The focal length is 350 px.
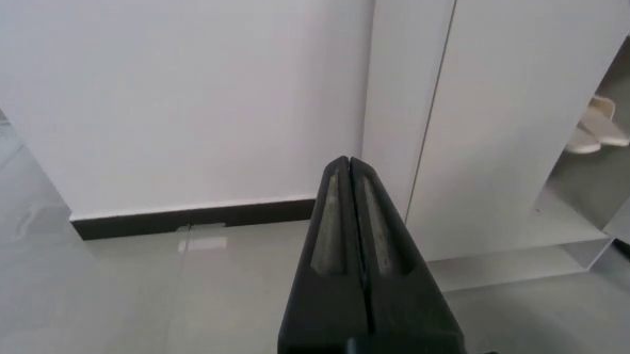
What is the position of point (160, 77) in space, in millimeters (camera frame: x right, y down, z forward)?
(-287, -186, 650)

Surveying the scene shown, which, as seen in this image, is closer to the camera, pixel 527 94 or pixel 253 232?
pixel 527 94

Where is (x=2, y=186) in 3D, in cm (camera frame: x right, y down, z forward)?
(-90.0, 2.7, 100.4)

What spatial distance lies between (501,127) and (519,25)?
5.79 inches

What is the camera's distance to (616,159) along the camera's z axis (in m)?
0.681

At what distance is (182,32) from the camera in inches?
23.91

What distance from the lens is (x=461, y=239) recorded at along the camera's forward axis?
0.658 meters

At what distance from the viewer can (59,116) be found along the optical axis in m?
0.669

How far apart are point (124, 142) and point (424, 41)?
614mm

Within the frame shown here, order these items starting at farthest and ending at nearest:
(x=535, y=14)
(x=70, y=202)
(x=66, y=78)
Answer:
(x=70, y=202) → (x=66, y=78) → (x=535, y=14)

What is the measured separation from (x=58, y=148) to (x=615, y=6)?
3.107 ft

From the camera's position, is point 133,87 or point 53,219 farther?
point 53,219

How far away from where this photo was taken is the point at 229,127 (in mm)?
737

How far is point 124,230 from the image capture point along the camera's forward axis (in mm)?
865

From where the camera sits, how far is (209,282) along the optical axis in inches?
31.29

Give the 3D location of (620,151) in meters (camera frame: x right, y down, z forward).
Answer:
(0.613, -0.050, 0.673)

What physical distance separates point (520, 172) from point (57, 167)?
90.4 cm

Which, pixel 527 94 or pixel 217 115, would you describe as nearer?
pixel 527 94

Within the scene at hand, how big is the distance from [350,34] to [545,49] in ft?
1.087

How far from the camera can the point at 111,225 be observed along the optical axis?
2.783 ft

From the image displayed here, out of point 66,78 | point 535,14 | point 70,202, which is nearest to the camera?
point 535,14

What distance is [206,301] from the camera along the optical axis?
0.762 m

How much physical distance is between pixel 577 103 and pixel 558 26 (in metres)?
0.140
